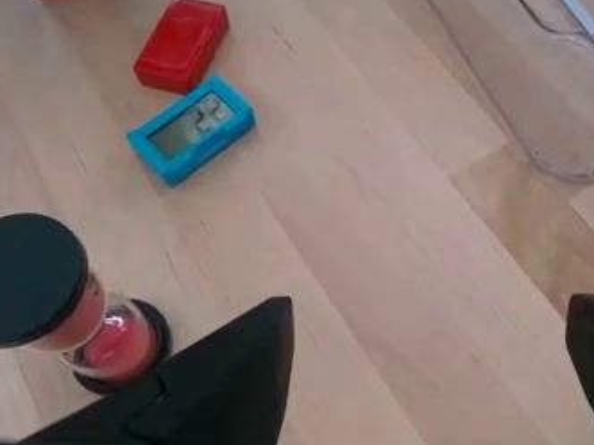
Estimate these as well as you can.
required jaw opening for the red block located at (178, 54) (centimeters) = 3.8
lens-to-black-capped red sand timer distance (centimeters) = 18.9
